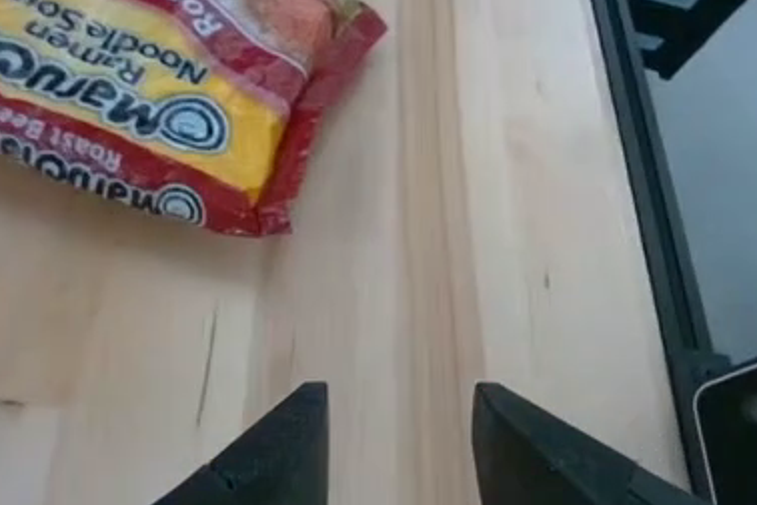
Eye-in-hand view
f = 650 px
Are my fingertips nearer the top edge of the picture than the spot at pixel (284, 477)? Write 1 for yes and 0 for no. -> 1.
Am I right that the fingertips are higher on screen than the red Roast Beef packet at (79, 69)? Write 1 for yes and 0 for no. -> 0.
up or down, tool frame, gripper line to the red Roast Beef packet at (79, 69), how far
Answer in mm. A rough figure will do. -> Shift 53mm up to line up.
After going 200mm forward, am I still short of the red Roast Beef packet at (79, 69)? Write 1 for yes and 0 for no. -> 0
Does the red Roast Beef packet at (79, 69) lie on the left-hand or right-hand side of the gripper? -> Left!
